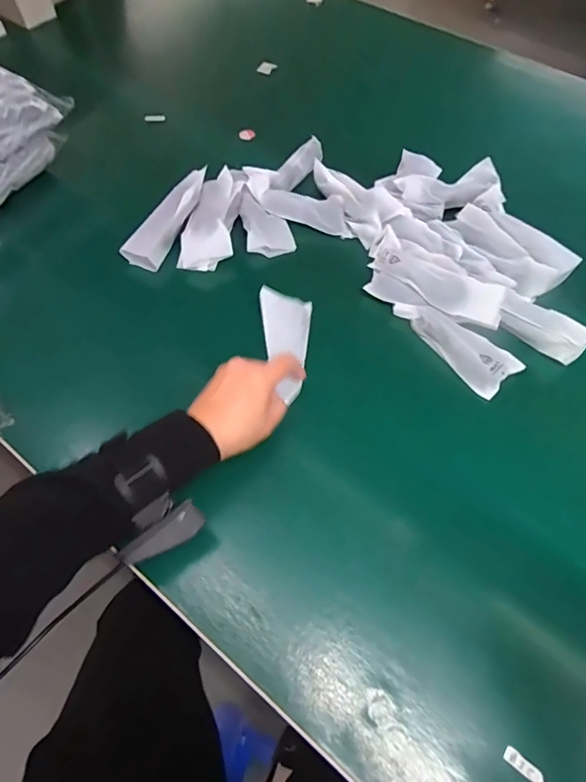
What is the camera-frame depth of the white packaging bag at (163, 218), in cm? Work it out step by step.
Edge pixels: (206, 169), (128, 261)
Physical size across the view ≈ 15.4 cm
Apparent size = √((206 - 128)² + (261 - 169)²) = 121 px
Focal length ≈ 470 px
Depth = focal length × physical size / apparent size = 470 × 15.4 / 121 = 59.8 cm
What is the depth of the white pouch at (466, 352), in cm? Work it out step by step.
Edge pixels: (394, 304), (499, 388)
Physical size across the view ≈ 14.9 cm
Apparent size = √((499 - 394)² + (388 - 304)²) = 134 px
Depth = focal length × physical size / apparent size = 470 × 14.9 / 134 = 52.3 cm
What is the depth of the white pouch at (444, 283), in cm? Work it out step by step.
Edge pixels: (373, 256), (499, 320)
Physical size across the view ≈ 16.0 cm
Apparent size = √((499 - 373)² + (320 - 256)²) = 141 px
Depth = focal length × physical size / apparent size = 470 × 16.0 / 141 = 53.3 cm
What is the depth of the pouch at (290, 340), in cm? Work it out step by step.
Edge pixels: (273, 289), (288, 406)
Physical size across the view ≈ 12.7 cm
Apparent size = √((288 - 273)² + (406 - 289)²) = 118 px
Depth = focal length × physical size / apparent size = 470 × 12.7 / 118 = 50.6 cm
